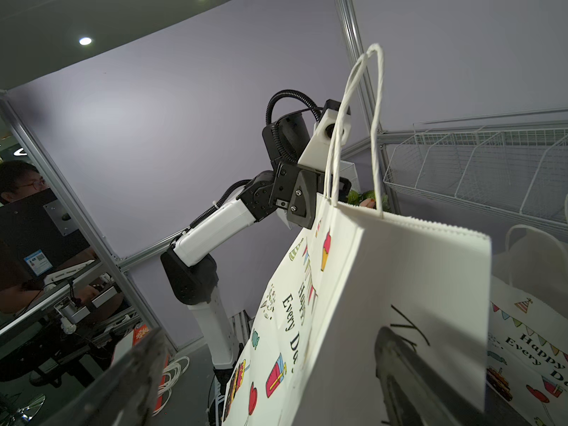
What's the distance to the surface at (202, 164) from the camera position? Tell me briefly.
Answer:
Looking through the camera, the surface at (202, 164) is about 77.3 cm away.
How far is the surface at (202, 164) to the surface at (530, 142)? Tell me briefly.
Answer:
distance from the surface at (202, 164) to the surface at (530, 142) is roughly 80.8 cm
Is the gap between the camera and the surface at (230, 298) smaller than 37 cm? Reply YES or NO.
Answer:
NO
